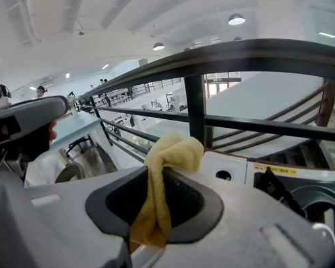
Of the spot at <105, 154> and the spot at <196, 43>, the one farther from the camera is the spot at <196, 43>.
Between the spot at <172, 116> and the spot at <116, 32>, the one lying at greater depth is the spot at <116, 32>.
The image puts the spot at <222, 98> at a depth of 5 feet.
In this image, the depth of the spot at <96, 140> is roughly 6 feet.
